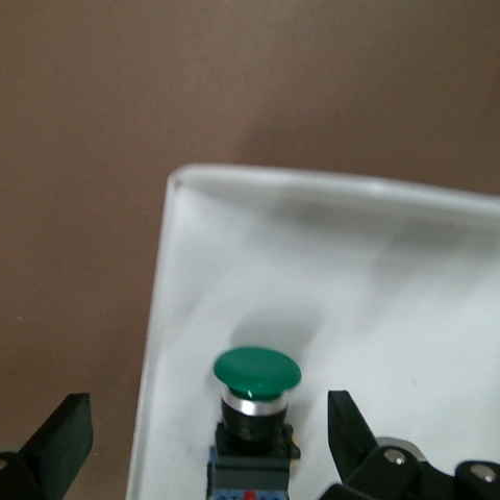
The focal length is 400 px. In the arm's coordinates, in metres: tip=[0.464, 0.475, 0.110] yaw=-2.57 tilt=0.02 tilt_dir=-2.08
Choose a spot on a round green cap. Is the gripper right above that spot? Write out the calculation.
Round green cap: at (257, 374)
Where the gripper would land: (215, 325)
Gap right in the image ≈ 0.025 m
Gap up in the image ≈ -0.015 m
Image right, in the arm's axes = (cos(yaw), sin(yaw)) = (cos(-2.57), sin(-2.57)) = (-0.841, -0.541)
Image up, in the arm's axes = (-sin(yaw), cos(yaw)) = (0.541, -0.841)
Move = gap right * image right + gap up * image up = 0.025 * (-0.841, -0.541) + (-0.015) * (0.541, -0.841) = (-0.029, -0.001) m
Goal = tip + move = (0.464, 0.475) + (-0.029, -0.001) = (0.435, 0.474) m
Distance to move = sqrt((-0.029)^2 + (-0.001)^2) = 0.029 m
Lined up (within 0.02 m)? 0.029 >= 0.02, so no
